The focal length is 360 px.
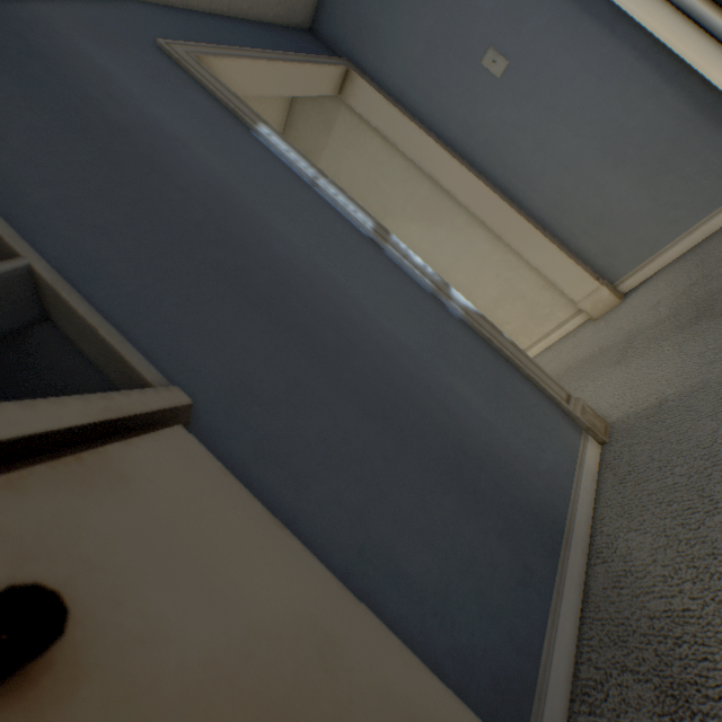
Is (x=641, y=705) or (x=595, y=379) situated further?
(x=595, y=379)

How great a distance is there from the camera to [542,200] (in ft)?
6.80

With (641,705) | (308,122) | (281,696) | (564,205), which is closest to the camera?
(281,696)

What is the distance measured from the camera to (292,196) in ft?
4.04

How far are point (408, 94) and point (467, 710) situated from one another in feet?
8.72

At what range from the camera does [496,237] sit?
231 cm

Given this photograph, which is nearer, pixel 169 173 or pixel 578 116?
pixel 169 173

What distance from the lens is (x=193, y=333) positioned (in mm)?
793

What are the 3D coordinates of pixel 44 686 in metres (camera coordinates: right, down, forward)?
(-0.18, 0.18, 0.20)

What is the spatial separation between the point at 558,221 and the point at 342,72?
61.1 inches

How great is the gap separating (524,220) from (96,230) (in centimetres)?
205

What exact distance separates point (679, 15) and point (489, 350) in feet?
4.82

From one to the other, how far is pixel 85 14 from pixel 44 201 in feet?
3.36

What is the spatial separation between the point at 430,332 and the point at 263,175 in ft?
2.54

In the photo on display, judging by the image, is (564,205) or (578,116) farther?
(564,205)

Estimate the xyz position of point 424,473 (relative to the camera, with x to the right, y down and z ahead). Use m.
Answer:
(0.15, 0.27, 0.86)

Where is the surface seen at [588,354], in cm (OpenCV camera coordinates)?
(117, -3, 186)

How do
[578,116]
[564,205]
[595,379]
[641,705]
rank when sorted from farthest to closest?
[564,205], [578,116], [595,379], [641,705]

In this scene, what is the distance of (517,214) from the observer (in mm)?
2082

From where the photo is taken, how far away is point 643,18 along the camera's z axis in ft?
4.66

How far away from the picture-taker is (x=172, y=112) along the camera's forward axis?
1191 millimetres

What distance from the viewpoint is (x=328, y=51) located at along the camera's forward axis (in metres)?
2.22

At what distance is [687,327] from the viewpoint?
134 centimetres
